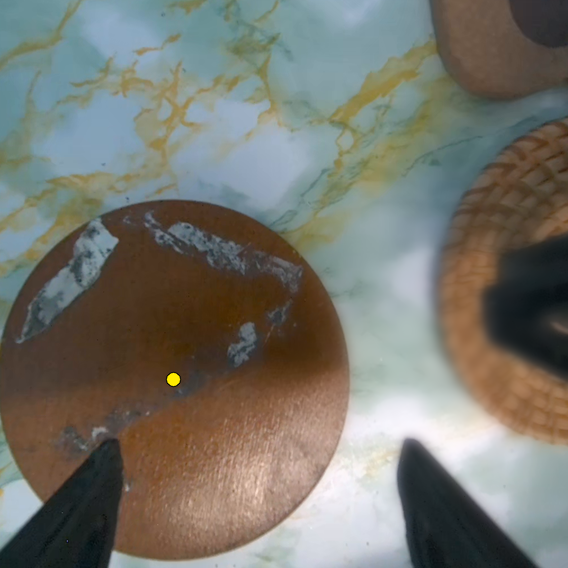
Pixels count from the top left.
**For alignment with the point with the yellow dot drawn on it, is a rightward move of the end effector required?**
No.

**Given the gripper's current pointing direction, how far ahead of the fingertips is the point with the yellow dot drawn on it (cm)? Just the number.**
2.6

